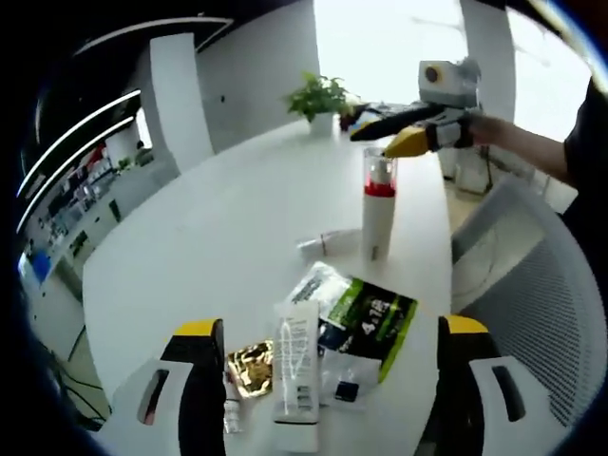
In this image, the depth of the red-banded bottle at (378, 214) is roughly 0.23m.
The z-distance from the camera to the tabletop at (191, 248) is 0.37m.
The segment joining the red-banded bottle at (378, 214) and the tabletop at (191, 248) has a length of 0.38m.
The surface at (179, 298) is at a depth of 0.27m.
The range from the camera to the surface at (320, 68) is 1.79m.
From the camera's viewpoint, the farther of the surface at (169, 149) and the surface at (431, 164) is the surface at (169, 149).
Of the surface at (291, 210) and the surface at (421, 295), the shallower in depth is the surface at (421, 295).
The distance between the lens and the surface at (275, 360) is 0.18m.
